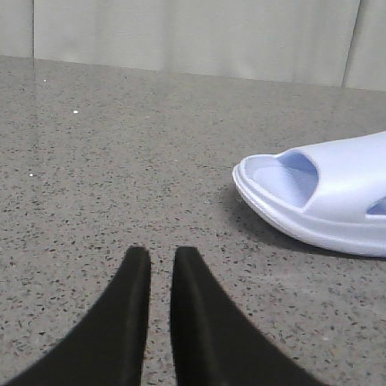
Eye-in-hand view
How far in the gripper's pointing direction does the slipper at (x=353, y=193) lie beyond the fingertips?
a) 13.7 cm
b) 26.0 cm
a) 13.7 cm
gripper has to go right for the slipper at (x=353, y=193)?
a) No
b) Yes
b) Yes
